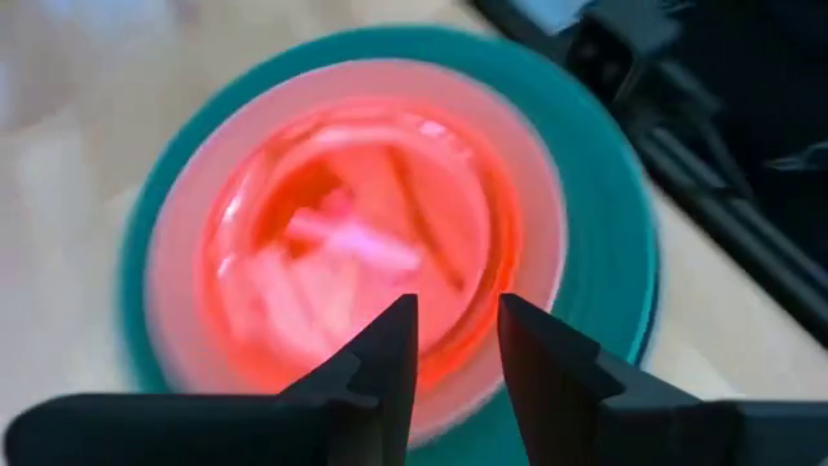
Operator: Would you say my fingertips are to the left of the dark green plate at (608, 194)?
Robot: yep
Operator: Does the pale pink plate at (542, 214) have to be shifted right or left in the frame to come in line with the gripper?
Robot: left
